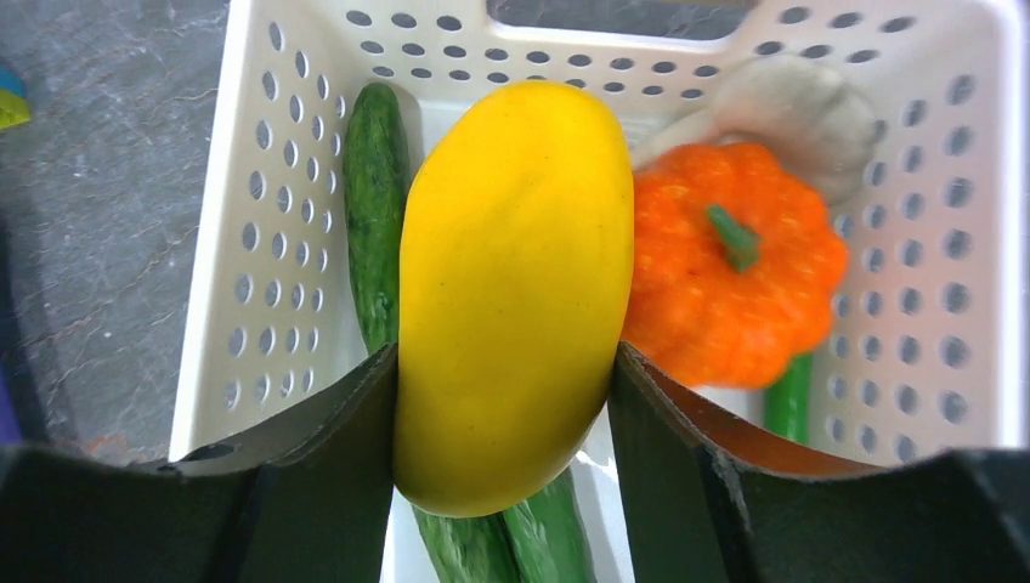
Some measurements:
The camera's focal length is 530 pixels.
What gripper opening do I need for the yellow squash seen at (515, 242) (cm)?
I'd estimate 5.4 cm.
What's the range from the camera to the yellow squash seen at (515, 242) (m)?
Roughly 0.115 m from the viewpoint.
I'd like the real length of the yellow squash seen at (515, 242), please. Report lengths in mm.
About 104 mm.
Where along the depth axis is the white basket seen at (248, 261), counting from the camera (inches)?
5.8 in from the camera.
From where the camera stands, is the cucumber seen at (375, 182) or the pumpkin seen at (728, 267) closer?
That's the pumpkin.
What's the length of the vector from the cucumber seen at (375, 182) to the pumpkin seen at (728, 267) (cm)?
It comes to 12.3 cm.
